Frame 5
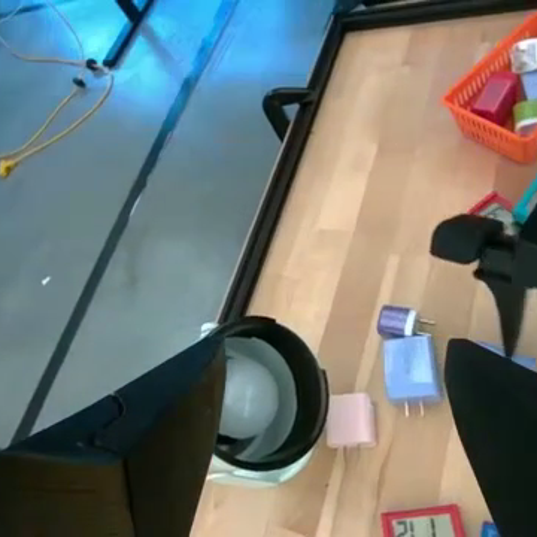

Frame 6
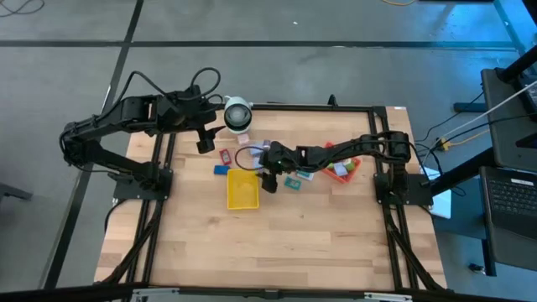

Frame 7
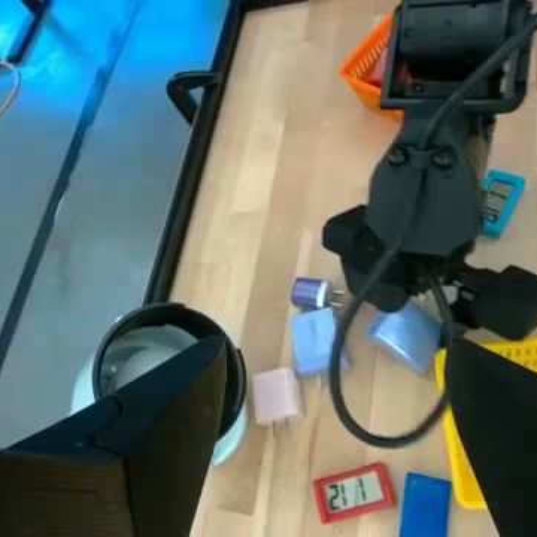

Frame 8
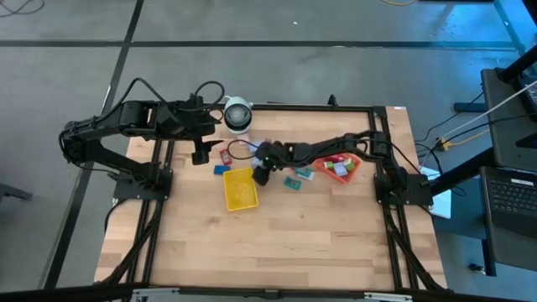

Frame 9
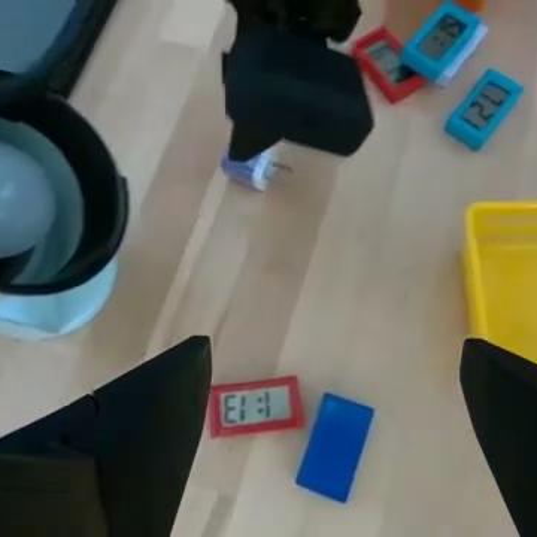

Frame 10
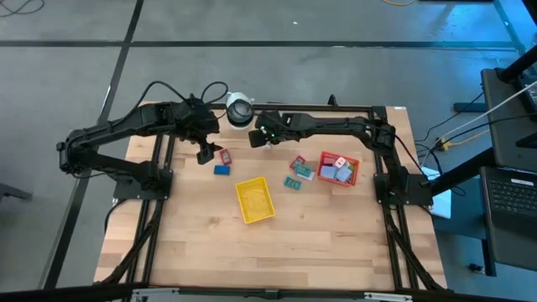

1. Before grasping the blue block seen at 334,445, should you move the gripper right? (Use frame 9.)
yes
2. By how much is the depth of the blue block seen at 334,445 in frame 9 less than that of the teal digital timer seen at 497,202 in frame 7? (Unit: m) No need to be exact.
0.15
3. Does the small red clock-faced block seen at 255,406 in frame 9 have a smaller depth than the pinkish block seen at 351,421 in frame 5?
yes
